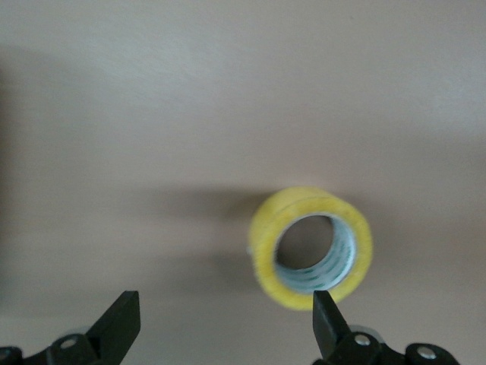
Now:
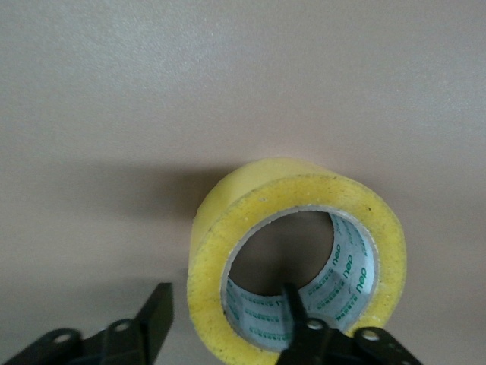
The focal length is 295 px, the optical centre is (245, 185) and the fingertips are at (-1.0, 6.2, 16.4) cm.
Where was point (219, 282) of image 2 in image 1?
[272, 254]
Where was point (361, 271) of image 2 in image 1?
[348, 248]
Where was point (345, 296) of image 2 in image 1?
[340, 264]
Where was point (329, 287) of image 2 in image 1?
[332, 261]
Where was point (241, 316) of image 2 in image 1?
[283, 270]
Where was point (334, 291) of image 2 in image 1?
[334, 263]
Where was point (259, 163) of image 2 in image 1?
[286, 190]
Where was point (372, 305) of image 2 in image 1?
[355, 267]
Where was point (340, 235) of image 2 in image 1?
[335, 229]
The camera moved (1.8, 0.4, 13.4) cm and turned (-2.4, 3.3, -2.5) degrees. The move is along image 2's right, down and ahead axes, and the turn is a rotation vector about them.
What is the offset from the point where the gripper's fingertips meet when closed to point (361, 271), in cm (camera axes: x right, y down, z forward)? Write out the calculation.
Same point in image 1: (348, 248)
Lens distortion: small
Corrected for the turn = (348, 248) rotated by (2.4, -3.3, 2.5) degrees = (326, 238)
Shift in x = 326 - 361 = -35 px
Pixels from centre = 326 - 245 = 81 px
Depth = (focal length * move right - pixels from centre * move ahead) / shift = (295 * 1.8 - 81 * 13.4) / (-35) = (531 - 1085.4) / (-35) = -554.4 / (-35) = 15.8 cm
Right of the camera = (x - centre x) * depth / focal length = (361 - 245) * 15.8 / 295 = 6.2 cm
Down from the camera = (y - centre y) * depth / focal length = (271 - 185) * 15.8 / 295 = 4.6 cm
Offset = (right, down, depth) - fingertips = (6.2, 4.6, 15.8) - (-1.0, 6.2, 16.4) = (7.2, -1.6, -0.6) cm
Is that point where the fingertips would close? no
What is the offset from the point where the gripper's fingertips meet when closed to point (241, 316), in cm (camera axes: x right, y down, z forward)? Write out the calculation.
Same point in image 1: (283, 270)
Lens distortion: small
Corrected for the turn = (283, 270) rotated by (2.4, -3.3, 2.5) degrees = (262, 258)
Shift in y = 258 - 316 = -58 px
Pixels from centre = 258 - 185 = 73 px
Depth = (focal length * move down - pixels from centre * move ahead) / shift = (295 * 0.4 - 73 * 13.4) / (-58) = (118 - 978.2) / (-58) = -860.2 / (-58) = 14.8 cm
Right of the camera = (x - centre x) * depth / focal length = (241 - 245) * 14.8 / 295 = -0.2 cm
Down from the camera = (y - centre y) * depth / focal length = (316 - 185) * 14.8 / 295 = 6.6 cm
Offset = (right, down, depth) - fingertips = (-0.2, 6.6, 14.8) - (-1.0, 6.2, 16.4) = (0.8, 0.4, -1.6) cm
Is that point where the fingertips would close? yes
